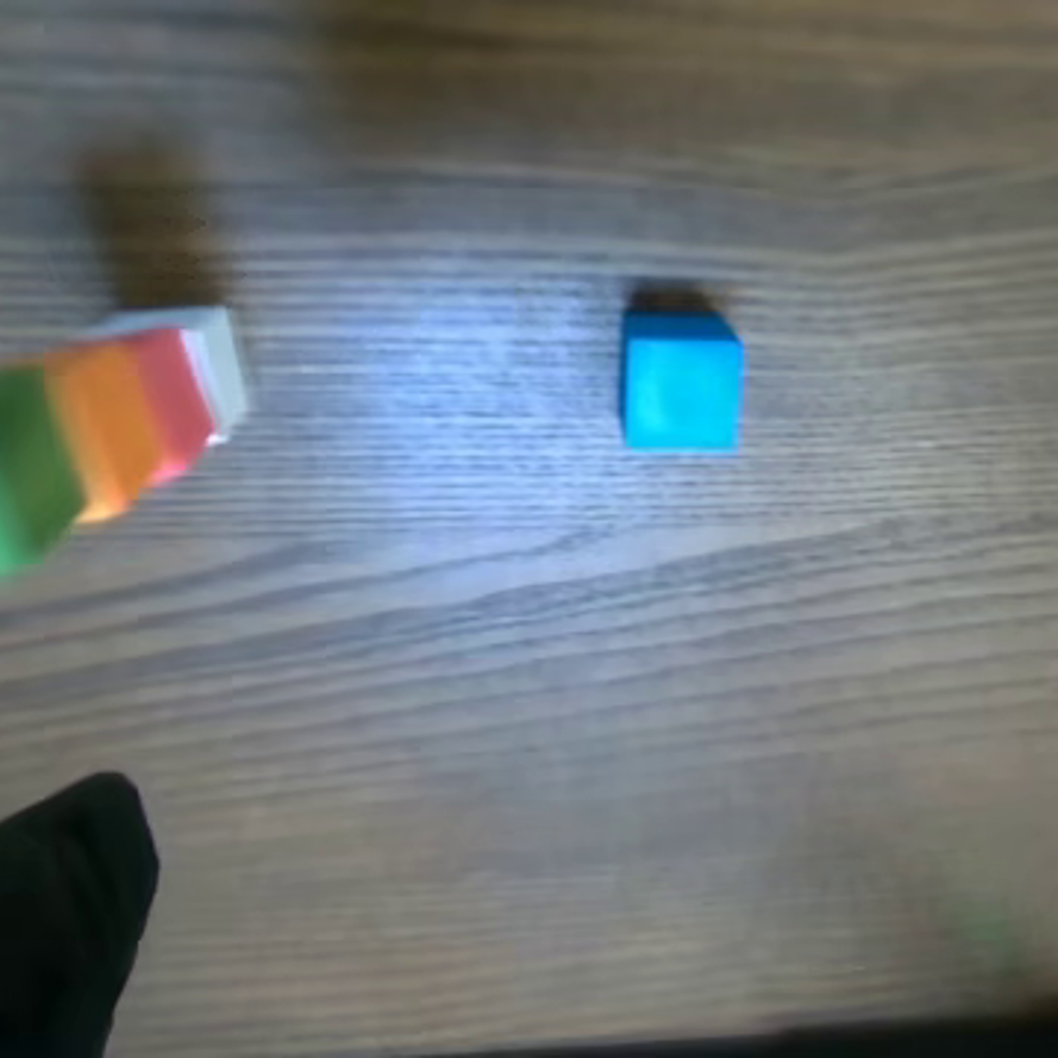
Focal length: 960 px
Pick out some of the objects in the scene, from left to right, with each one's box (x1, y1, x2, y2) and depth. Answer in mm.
orange cube: [44, 344, 162, 523]; 166 mm
blue cube: [623, 312, 744, 453]; 214 mm

